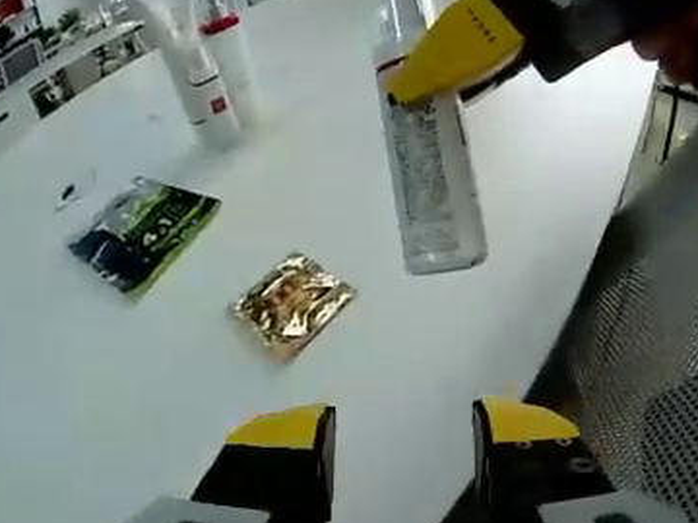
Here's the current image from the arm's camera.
The real-world distance between the point at (481,336) and the point at (125,163) is approximately 46.3 centimetres.
The estimated depth of the point at (408,95) from the camera is 13.1 centimetres.
Depth comparison of the point at (481,336) and the point at (198,336): the farther is the point at (198,336).
The point at (152,258) lies at roughly 31.6 centimetres from the camera.
